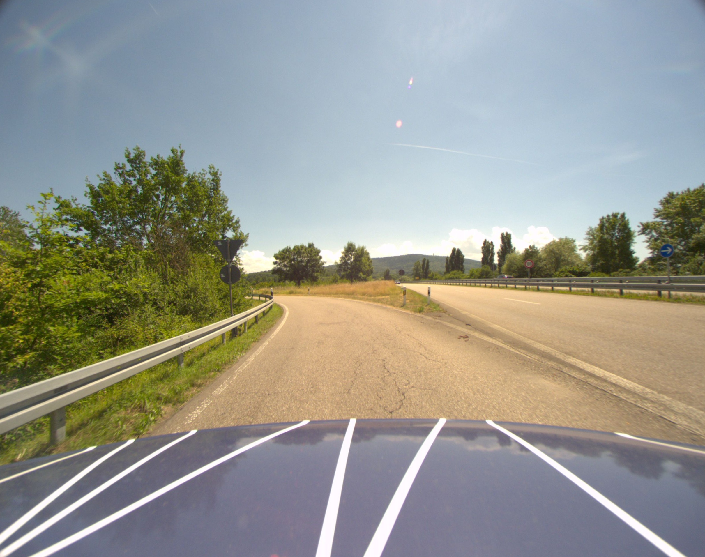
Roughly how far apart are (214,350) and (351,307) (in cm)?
955

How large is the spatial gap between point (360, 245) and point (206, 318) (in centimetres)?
3690

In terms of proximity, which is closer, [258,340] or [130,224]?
[258,340]

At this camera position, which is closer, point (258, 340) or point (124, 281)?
point (258, 340)

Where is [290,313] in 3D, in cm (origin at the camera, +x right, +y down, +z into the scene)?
(-360, 202, 1527)

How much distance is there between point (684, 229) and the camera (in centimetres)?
3056

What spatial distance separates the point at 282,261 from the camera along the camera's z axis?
55904 mm

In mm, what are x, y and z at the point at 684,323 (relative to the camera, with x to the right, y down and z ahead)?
(8961, 1227, 7112)

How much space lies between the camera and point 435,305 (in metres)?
14.5

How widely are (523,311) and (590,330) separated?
12.0 ft

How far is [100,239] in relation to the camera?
15.7 metres

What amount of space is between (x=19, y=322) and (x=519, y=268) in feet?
243

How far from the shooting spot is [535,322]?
8.47 metres

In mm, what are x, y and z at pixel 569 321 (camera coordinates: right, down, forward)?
(6837, 1357, 8335)

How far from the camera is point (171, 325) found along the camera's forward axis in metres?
8.25

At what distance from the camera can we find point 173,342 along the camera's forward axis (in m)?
7.08

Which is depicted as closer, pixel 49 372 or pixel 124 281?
pixel 49 372

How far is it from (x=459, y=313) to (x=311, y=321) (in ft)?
20.8

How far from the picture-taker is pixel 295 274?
54.5 meters

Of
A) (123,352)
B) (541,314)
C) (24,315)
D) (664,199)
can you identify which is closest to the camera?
(24,315)

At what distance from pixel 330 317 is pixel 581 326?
9052mm

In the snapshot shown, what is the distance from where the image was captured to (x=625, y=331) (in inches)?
266

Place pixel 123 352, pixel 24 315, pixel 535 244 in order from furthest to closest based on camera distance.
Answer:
pixel 535 244, pixel 123 352, pixel 24 315
